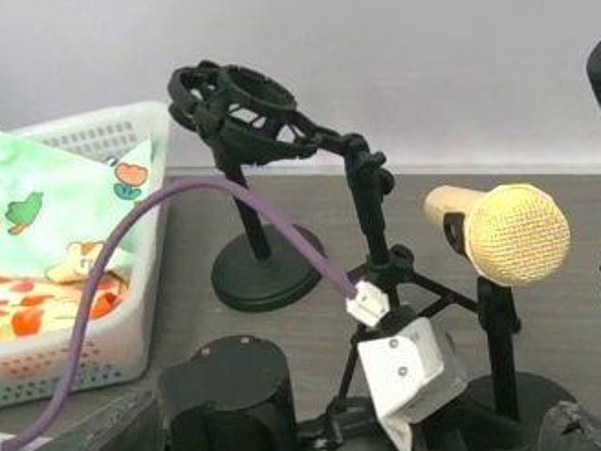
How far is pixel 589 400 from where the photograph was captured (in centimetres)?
56.8

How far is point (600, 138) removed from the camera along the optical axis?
2.583ft

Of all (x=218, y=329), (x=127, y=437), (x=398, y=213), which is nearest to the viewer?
(x=127, y=437)

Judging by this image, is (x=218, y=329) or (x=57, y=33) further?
(x=57, y=33)

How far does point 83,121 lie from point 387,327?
22.21 inches

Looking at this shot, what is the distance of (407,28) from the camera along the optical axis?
783 mm

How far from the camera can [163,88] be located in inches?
36.67

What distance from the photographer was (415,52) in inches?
31.42

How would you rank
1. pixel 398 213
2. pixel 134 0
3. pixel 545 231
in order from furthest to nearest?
pixel 134 0
pixel 398 213
pixel 545 231

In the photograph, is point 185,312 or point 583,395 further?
point 185,312

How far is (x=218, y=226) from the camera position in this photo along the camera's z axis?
2.811 ft

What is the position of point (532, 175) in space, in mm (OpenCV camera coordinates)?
(234, -50, 793)

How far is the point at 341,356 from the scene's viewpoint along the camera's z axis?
668 millimetres

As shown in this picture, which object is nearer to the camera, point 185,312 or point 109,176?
point 185,312

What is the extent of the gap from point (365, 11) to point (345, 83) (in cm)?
8.3

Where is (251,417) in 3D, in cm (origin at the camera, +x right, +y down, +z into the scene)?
(-2.4, 9.8, 40.1)

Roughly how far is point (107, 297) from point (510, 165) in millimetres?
429

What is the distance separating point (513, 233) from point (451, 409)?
15.8 cm

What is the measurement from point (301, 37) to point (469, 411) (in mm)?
476

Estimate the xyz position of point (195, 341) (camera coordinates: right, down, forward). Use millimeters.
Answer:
(-95, 107, 726)

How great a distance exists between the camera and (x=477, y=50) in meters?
0.774

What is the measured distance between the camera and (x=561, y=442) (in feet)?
0.409

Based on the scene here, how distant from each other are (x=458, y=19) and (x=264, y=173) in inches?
10.89
